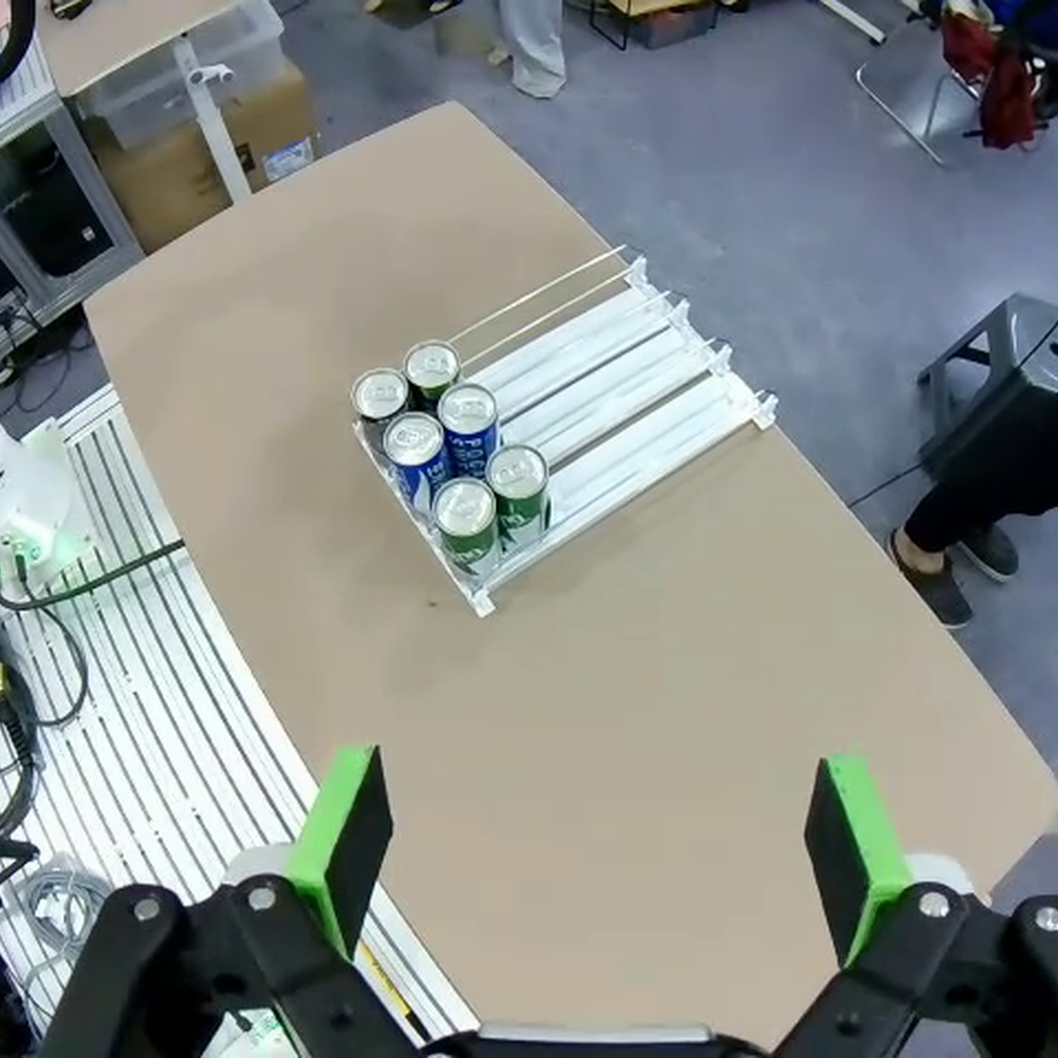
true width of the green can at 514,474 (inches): 1.7
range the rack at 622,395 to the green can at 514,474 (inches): 9.2
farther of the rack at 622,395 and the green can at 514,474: rack
